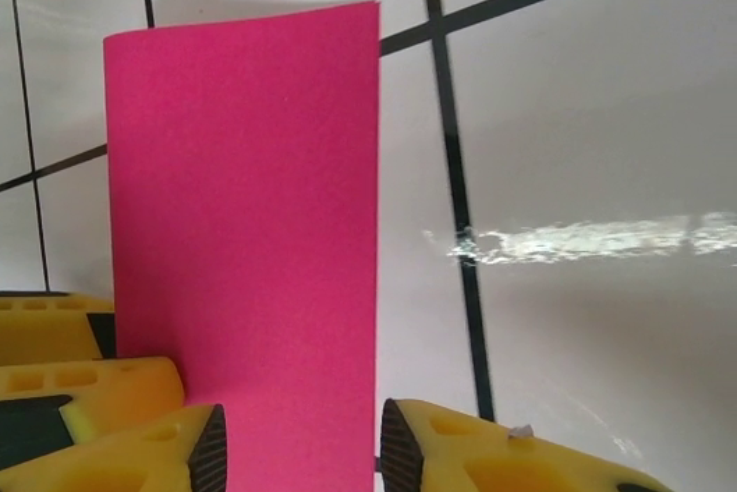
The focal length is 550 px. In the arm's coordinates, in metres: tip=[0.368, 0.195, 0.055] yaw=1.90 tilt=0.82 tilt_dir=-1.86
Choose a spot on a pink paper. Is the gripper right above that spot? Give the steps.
Pink paper: pixel (294, 333)
Where the gripper would land: (430, 371)
Offset right in the picture ≈ -0.038 m
Offset up in the picture ≈ 0.004 m
Picture right, in the arm's axes = (cos(yaw), sin(yaw)) = (cos(1.90), sin(1.90)) = (-0.323, 0.946)
Picture up, in the arm's axes = (-sin(yaw), cos(yaw)) = (-0.946, -0.323)
Move = offset right · picture right + offset up · picture up = -0.038 · (-0.323, 0.946) + 0.004 · (-0.946, -0.323) = (0.008, -0.037) m
Target = tip + move = (0.368, 0.195) + (0.008, -0.037) = (0.376, 0.158) m
Length of the move = √(0.008² + (-0.037)²) = 0.038 m
Lined up (within 0.02 m)? 0.038 ≥ 0.02, so no
